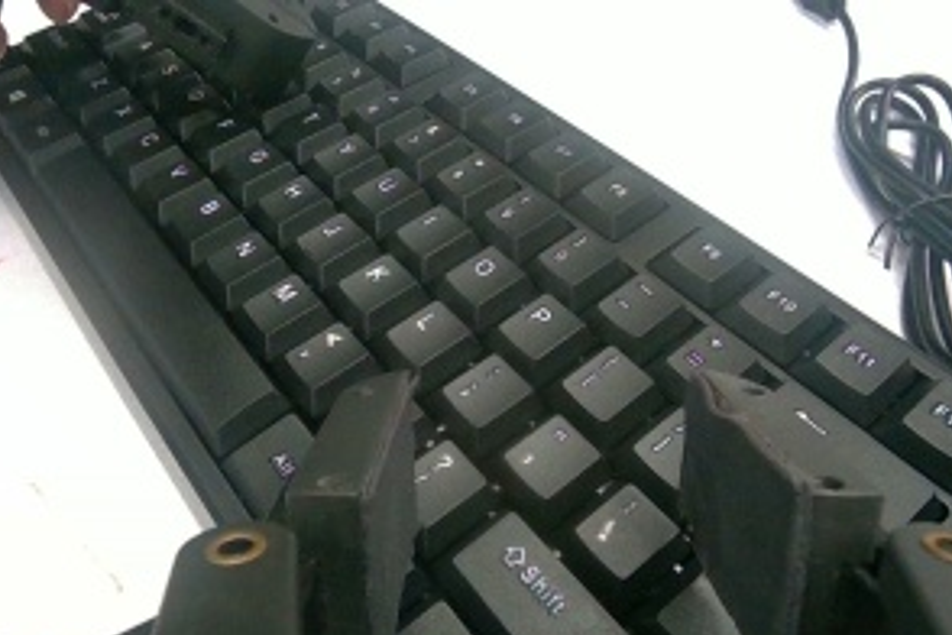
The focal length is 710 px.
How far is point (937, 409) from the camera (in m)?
0.129
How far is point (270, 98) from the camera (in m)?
0.199
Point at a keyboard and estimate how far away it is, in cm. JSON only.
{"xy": [318, 238], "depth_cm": 16.4}
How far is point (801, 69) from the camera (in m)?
0.234
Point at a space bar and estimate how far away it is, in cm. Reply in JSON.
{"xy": [225, 393], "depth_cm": 14.3}
